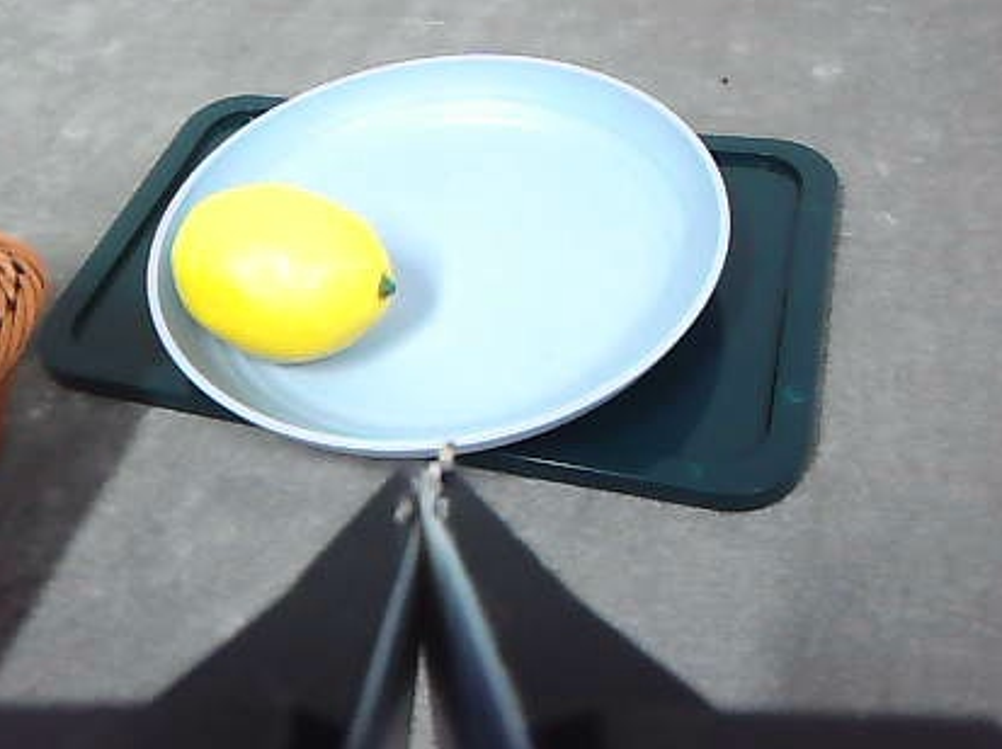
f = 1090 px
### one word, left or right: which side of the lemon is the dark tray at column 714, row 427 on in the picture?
right

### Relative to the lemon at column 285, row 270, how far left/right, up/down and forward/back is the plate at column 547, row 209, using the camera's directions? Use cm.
8.7 to the right, 2.3 up, 6.6 forward

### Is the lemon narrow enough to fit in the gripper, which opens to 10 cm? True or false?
True.

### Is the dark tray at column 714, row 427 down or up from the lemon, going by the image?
down

